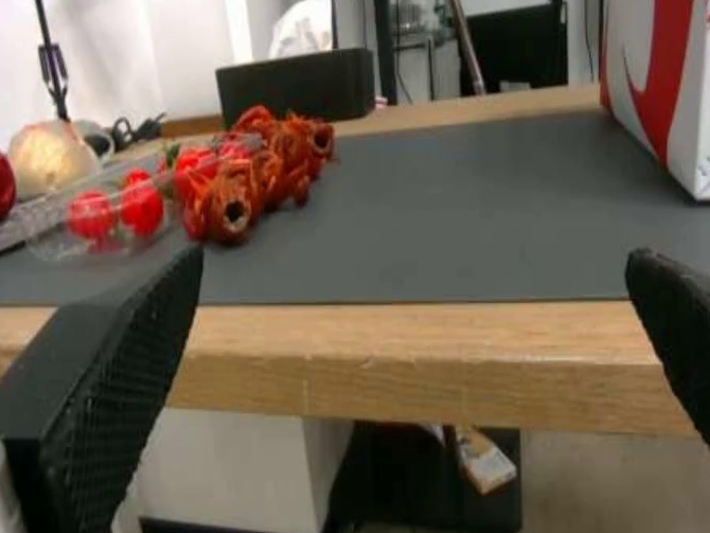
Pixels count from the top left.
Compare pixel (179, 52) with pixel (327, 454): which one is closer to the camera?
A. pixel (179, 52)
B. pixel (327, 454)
A
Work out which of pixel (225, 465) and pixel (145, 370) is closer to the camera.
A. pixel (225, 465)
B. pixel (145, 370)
B
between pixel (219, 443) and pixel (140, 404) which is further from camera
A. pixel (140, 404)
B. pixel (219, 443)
B
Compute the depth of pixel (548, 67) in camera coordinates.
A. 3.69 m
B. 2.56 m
B
